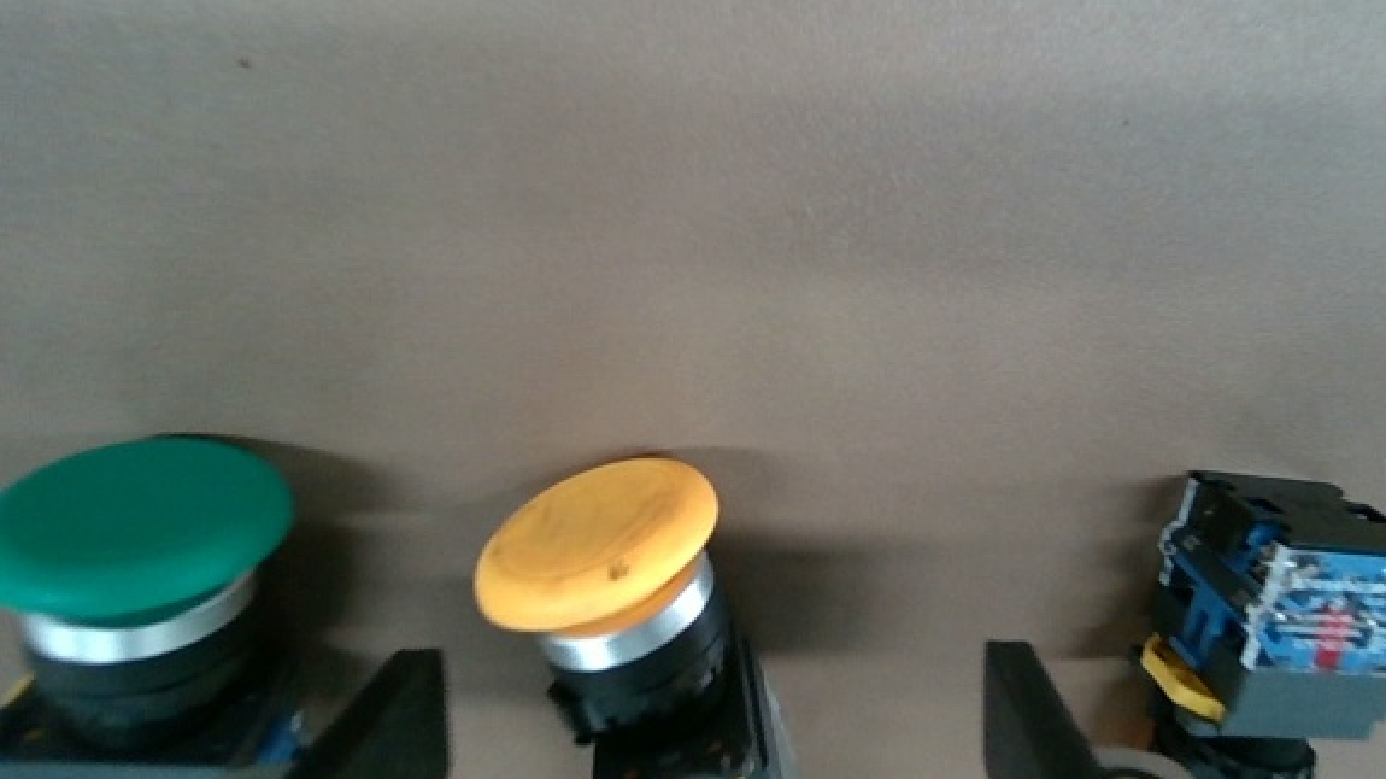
### Teleop here, how wide is the yellow button near column 596, row 543 so I can set the jaws? A rough figure will do.
That'd be about 39 millimetres.

